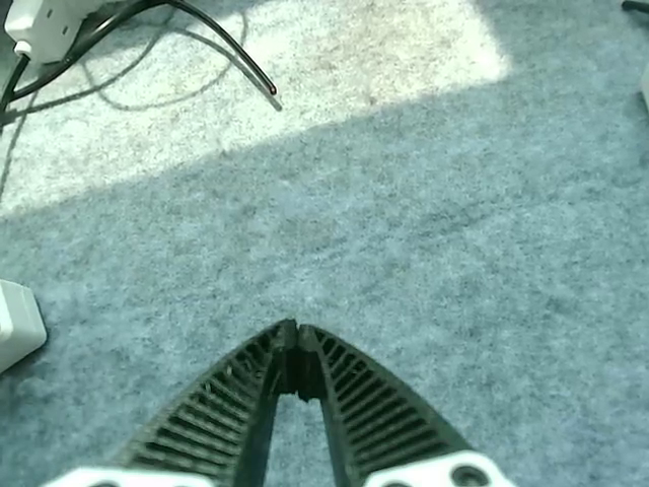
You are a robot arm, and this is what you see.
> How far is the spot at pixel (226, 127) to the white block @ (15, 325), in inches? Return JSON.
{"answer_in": 4.9}
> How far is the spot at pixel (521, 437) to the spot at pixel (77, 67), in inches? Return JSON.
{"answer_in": 11.4}
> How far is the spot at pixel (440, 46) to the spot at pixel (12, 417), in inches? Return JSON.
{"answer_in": 9.9}
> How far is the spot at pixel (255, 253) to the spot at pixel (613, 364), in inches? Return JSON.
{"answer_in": 5.5}
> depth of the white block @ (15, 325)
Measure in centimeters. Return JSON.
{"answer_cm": 17.8}
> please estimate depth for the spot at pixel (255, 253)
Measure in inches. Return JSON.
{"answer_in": 7.7}
